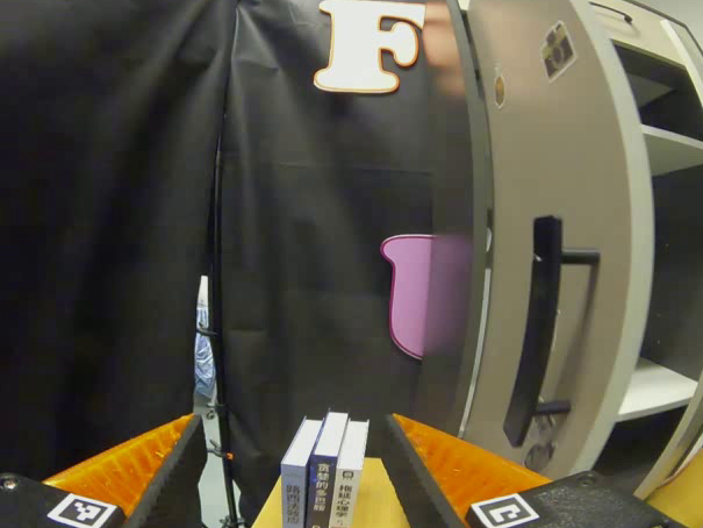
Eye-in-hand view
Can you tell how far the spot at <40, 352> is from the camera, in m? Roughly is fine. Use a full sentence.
The estimated depth of the spot at <40, 352> from the camera is 0.31 m.
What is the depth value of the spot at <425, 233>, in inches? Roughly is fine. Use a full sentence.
The z-distance from the camera to the spot at <425, 233> is 29 in.
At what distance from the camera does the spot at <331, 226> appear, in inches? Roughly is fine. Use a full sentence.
The distance between the lens and the spot at <331, 226> is 29 in.
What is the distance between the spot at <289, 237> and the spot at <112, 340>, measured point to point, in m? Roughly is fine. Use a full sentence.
The distance of the spot at <289, 237> from the spot at <112, 340> is about 0.41 m.
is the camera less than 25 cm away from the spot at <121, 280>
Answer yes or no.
no
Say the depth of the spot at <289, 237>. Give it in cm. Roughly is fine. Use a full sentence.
The camera is separated from the spot at <289, 237> by 74 cm.
